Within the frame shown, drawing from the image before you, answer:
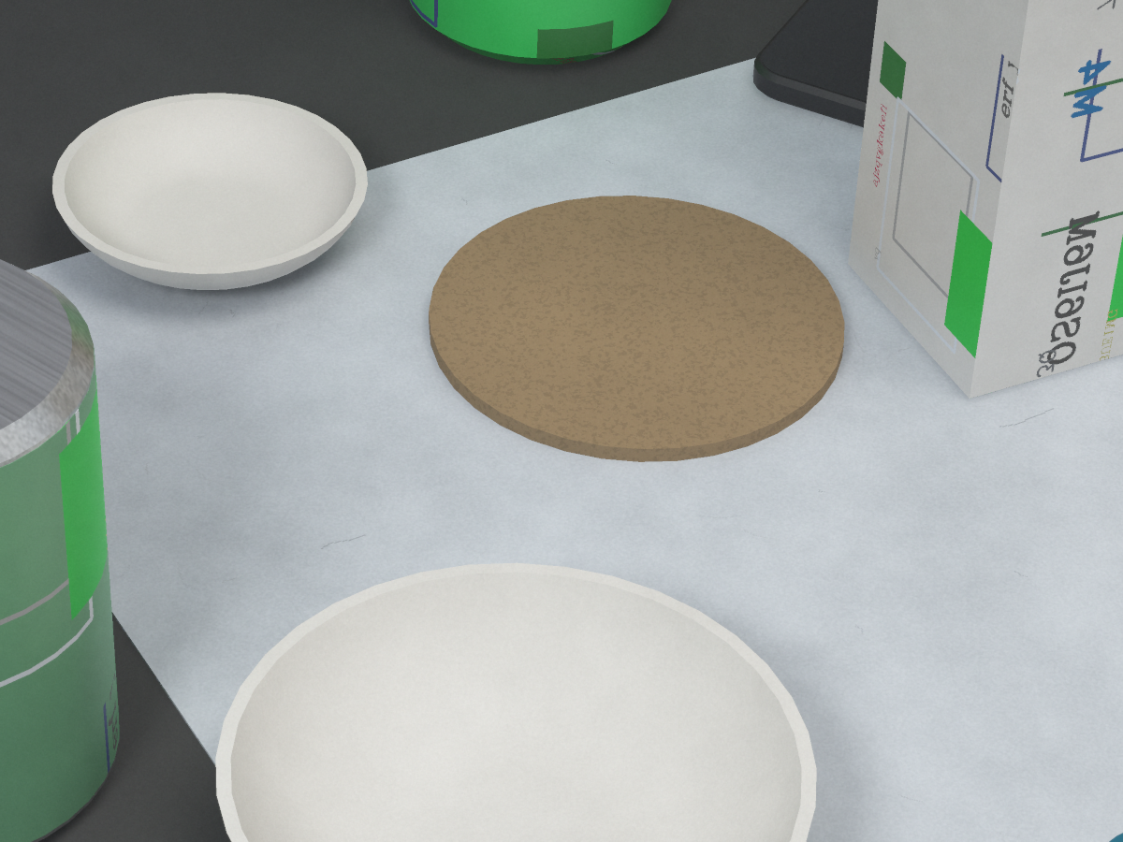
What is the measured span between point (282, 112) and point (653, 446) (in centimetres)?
15.2

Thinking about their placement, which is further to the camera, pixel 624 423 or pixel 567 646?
pixel 624 423

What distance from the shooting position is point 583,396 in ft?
2.610

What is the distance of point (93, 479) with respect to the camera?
64.4cm

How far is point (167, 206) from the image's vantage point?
2.788ft

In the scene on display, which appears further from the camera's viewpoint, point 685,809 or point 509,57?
point 509,57

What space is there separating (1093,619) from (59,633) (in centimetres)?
24.0

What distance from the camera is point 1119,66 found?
759 millimetres

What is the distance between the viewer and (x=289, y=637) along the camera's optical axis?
2.250ft

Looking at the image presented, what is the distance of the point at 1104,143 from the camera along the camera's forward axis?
2.534 ft

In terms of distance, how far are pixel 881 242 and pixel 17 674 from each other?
27.7 centimetres

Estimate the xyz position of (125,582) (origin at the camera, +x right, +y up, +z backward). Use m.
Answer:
(-0.098, -0.036, -0.744)

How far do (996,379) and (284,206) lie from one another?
0.621 ft

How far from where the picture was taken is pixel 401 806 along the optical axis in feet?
2.254

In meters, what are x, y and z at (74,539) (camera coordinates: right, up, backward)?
(-0.095, -0.023, -0.641)

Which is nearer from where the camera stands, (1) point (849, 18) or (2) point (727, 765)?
(2) point (727, 765)

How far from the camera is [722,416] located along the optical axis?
791 millimetres
